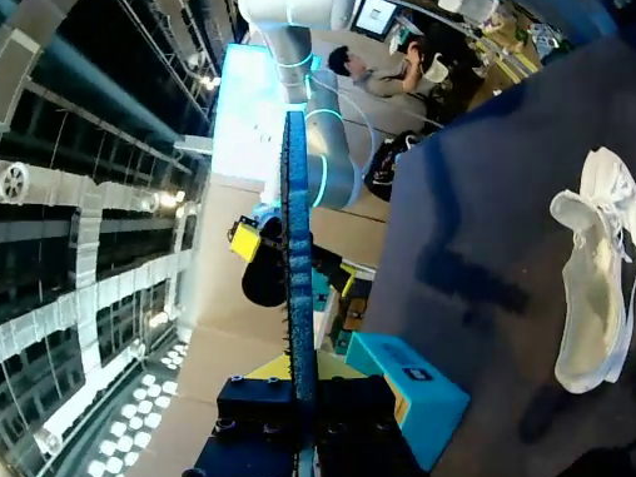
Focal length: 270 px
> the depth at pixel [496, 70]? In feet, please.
Estimated at 4.3 ft.
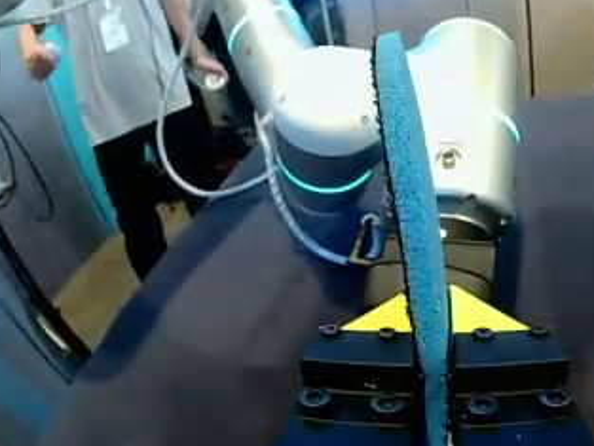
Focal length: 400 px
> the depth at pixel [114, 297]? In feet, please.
Estimated at 6.2 ft.
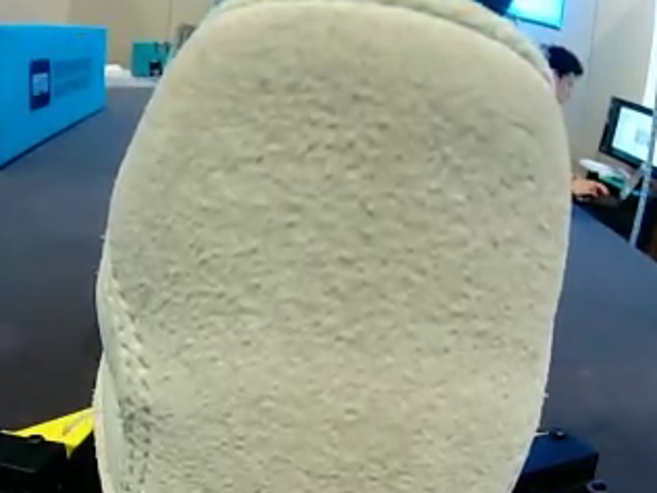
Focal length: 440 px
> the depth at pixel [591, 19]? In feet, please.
Estimated at 6.5 ft.
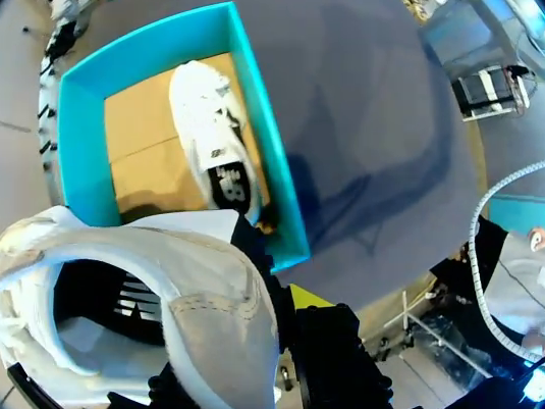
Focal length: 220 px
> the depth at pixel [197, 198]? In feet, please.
Estimated at 1.1 ft.
